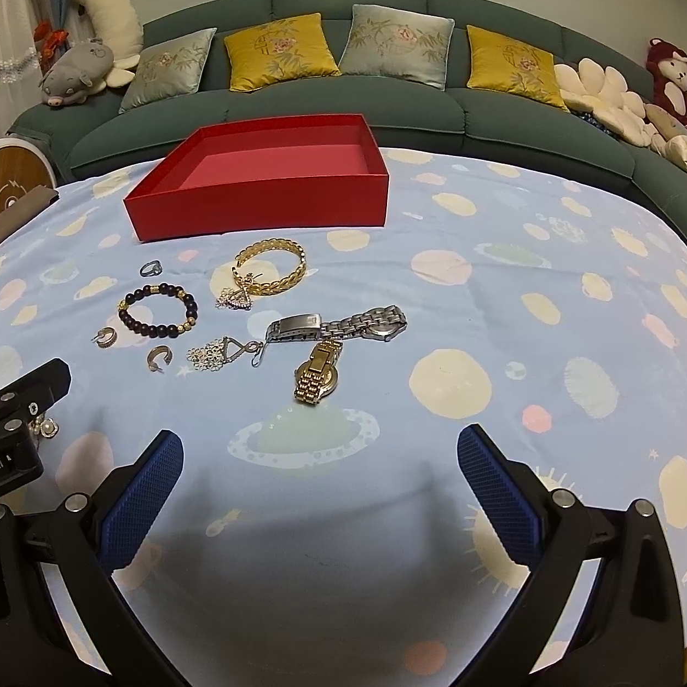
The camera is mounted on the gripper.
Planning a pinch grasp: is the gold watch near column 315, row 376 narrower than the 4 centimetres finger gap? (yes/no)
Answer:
Yes.
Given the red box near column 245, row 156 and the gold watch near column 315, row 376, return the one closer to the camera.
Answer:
The gold watch.
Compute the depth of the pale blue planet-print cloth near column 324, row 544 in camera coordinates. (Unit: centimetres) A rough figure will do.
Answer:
12 centimetres.
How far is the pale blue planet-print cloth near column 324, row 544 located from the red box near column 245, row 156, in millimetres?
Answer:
461 millimetres.
